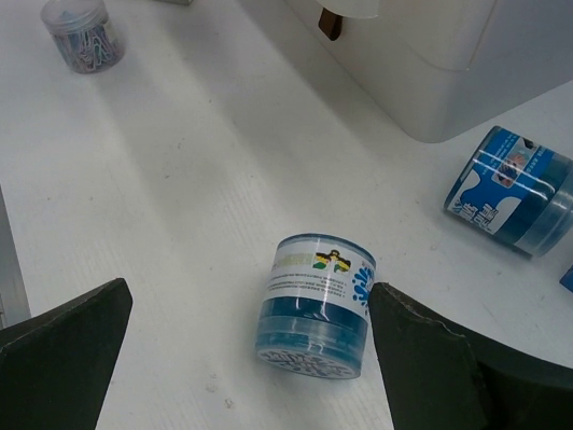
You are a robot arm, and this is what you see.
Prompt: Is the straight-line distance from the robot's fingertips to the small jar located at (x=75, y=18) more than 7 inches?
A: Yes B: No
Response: A

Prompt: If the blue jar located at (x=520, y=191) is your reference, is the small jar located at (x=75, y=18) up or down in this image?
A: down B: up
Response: B

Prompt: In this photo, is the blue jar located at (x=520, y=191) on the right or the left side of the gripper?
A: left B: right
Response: B

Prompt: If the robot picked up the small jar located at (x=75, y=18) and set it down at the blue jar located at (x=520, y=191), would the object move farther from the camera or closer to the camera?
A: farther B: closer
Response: B

